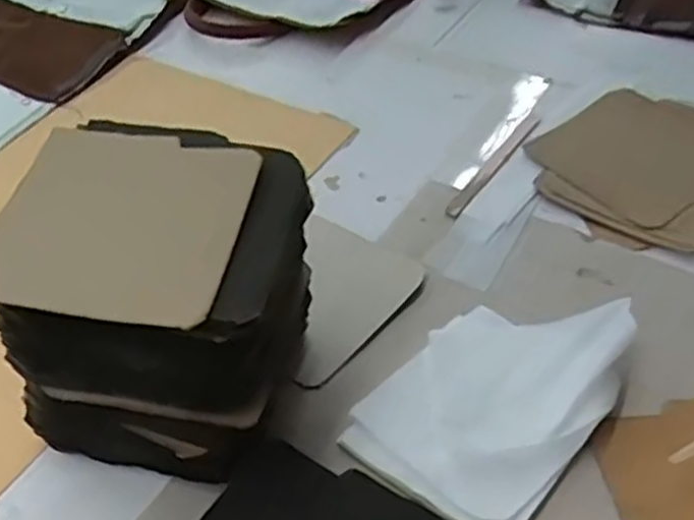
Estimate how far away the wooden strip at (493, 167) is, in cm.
60.5
